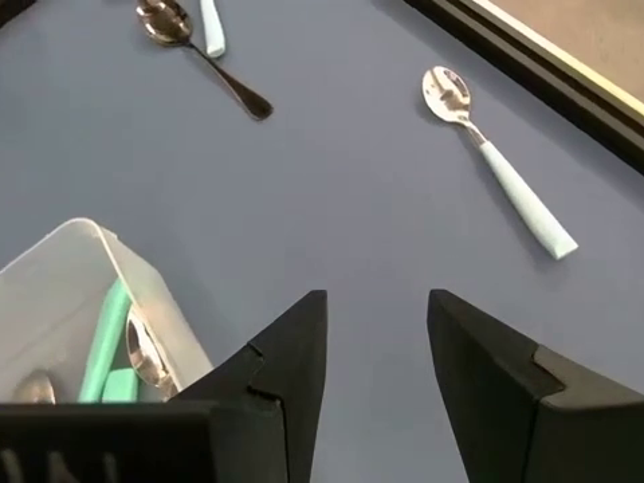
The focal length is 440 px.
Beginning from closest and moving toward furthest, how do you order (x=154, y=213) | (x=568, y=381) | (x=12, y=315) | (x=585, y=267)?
(x=568, y=381), (x=585, y=267), (x=12, y=315), (x=154, y=213)

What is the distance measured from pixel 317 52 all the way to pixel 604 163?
0.225 meters

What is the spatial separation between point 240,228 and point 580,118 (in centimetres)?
23.8

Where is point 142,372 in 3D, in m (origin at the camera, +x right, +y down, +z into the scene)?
(-0.111, 0.081, 0.277)

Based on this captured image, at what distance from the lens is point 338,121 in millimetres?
322

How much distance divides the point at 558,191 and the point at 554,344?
0.315ft

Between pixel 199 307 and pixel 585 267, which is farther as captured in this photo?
pixel 199 307

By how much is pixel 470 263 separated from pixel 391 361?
0.077 m

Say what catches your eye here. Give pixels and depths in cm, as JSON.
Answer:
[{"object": "dark spoon", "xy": [250, 99], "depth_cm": 34.7}, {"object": "loose pale-handled spoon", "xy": [497, 161], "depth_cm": 27.8}]

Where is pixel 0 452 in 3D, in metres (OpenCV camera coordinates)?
(-0.025, 0.016, 0.035)

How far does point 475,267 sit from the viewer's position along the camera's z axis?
0.263 metres

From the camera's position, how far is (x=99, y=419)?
35 millimetres

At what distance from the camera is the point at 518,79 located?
296mm

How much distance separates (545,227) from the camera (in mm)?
255

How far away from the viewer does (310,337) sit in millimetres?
79

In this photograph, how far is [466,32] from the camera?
0.314 m

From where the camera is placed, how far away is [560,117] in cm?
28.3

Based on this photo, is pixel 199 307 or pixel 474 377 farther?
pixel 199 307
